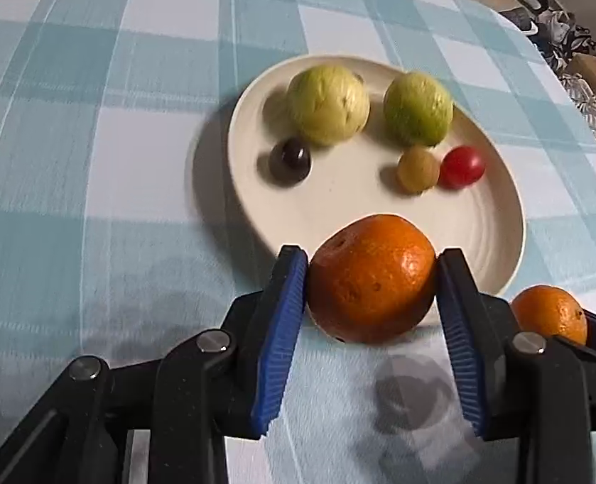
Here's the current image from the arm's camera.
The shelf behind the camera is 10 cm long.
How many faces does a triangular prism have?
A triangular prism has five faces.

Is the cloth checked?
Yes, it is.

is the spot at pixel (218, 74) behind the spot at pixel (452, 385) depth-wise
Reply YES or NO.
YES

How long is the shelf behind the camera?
10 cm

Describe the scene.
A black gripper with blue pads holds an orange near the edge of a cream plate with several small round fruits on it. The plate sits on a blue and white checked tablecloth. Another orange is at the right side, and some clutter is visible in the top right corner.

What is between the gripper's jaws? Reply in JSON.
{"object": "orange"}

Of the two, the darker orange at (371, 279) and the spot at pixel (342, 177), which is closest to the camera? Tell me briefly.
The darker orange at (371, 279) sits closer.

